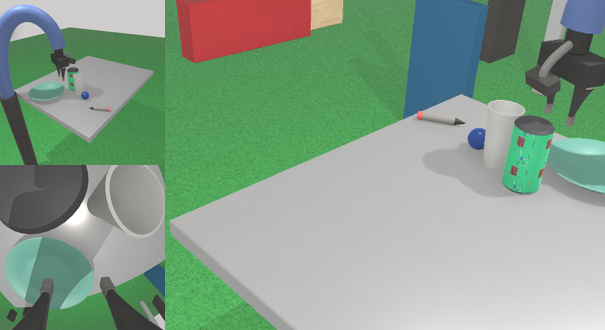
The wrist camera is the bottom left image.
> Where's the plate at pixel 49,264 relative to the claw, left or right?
left
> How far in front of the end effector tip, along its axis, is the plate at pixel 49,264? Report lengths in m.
approximately 0.099 m
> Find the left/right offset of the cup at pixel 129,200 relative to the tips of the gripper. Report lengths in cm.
right by 7.2 cm
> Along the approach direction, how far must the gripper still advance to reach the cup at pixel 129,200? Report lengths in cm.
approximately 3.9 cm
